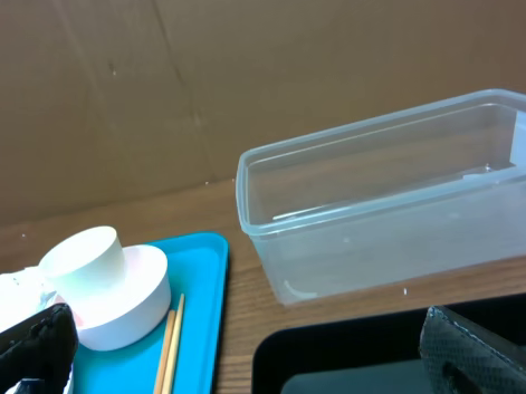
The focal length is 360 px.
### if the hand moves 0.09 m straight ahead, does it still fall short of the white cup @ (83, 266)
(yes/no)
Yes

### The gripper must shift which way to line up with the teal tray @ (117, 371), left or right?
Left

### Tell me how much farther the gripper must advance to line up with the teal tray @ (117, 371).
0.157 m

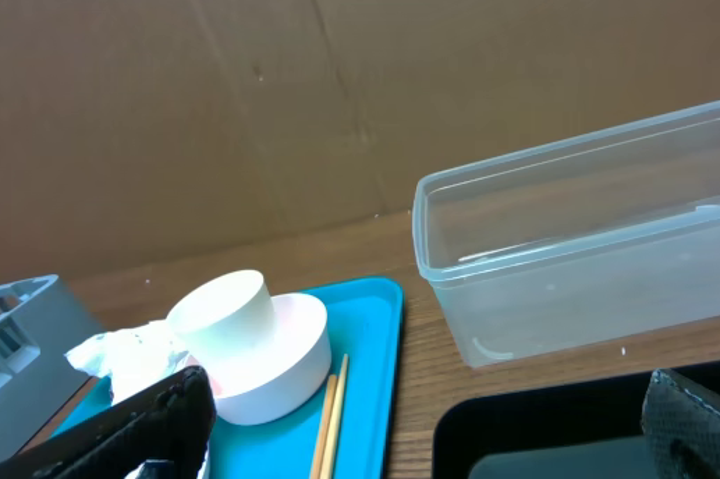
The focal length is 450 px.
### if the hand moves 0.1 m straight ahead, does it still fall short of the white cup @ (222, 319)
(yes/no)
Yes

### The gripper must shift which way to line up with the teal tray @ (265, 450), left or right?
Left

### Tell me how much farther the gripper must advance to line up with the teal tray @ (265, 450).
0.157 m

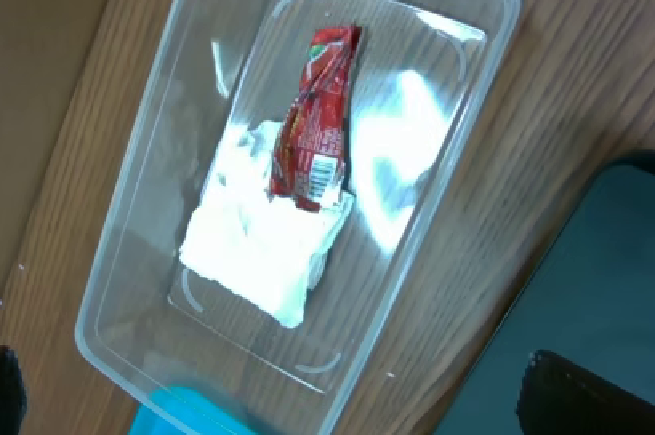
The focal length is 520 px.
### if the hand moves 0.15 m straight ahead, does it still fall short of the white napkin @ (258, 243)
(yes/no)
Yes

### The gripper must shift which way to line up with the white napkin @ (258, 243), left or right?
Left

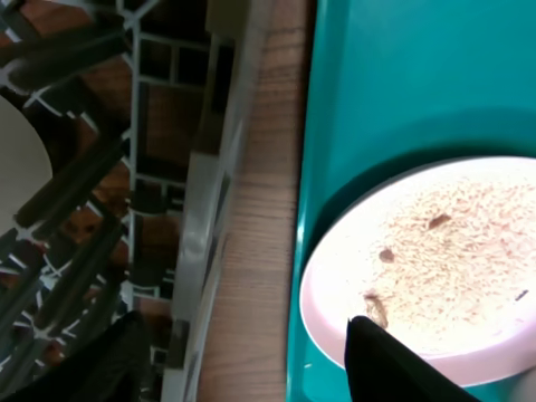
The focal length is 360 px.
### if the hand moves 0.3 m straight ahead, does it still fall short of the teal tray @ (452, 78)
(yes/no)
No

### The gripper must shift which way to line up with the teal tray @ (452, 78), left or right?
Right

